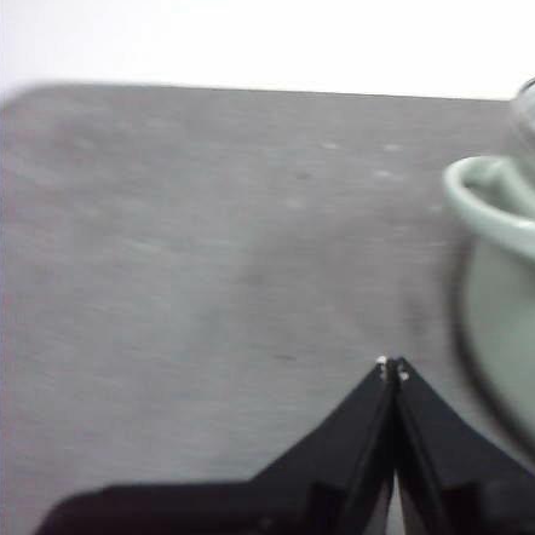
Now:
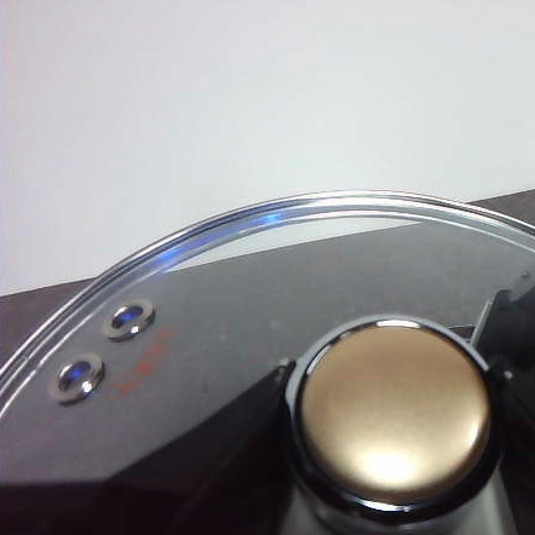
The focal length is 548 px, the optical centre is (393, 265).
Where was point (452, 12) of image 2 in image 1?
out of view
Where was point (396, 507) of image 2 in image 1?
out of view
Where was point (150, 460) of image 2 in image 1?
on the gripper
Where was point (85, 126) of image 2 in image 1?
out of view
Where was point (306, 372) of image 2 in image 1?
moved
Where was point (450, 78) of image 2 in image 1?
out of view
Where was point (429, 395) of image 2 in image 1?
out of view
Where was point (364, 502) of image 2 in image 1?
out of view
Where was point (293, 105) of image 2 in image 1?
out of view
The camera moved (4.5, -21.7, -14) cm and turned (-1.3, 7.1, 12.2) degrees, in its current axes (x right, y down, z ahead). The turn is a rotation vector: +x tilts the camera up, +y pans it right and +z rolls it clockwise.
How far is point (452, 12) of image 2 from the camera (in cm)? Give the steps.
In image 1: out of view, so can't triangulate
Estimated depth ≈ 76.3 cm
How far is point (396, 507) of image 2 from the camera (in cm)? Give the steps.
In image 1: out of view, so can't triangulate
Estimated depth ≈ 9.1 cm
